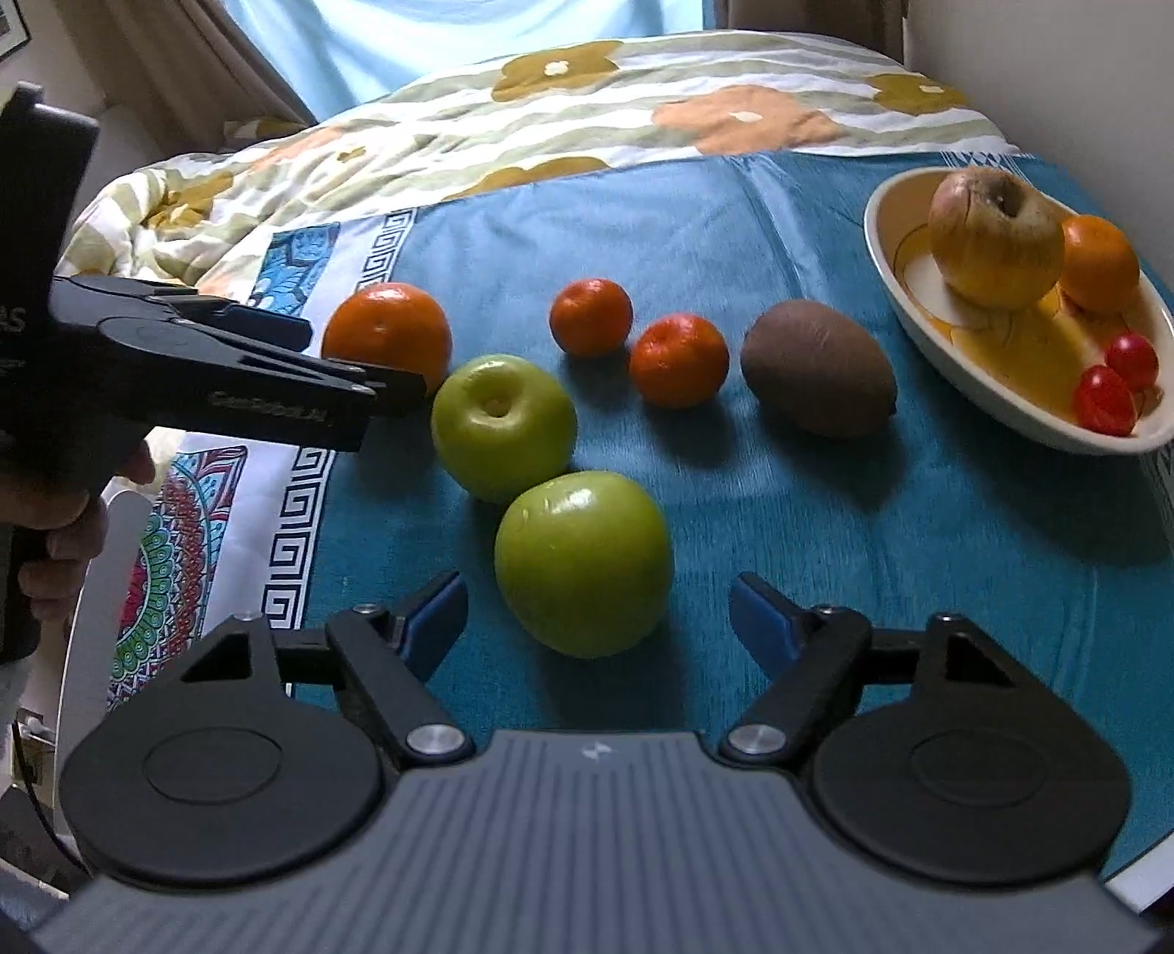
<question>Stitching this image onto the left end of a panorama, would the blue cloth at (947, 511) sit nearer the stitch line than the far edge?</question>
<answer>yes</answer>
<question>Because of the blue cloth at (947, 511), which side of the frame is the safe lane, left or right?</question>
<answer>left</answer>
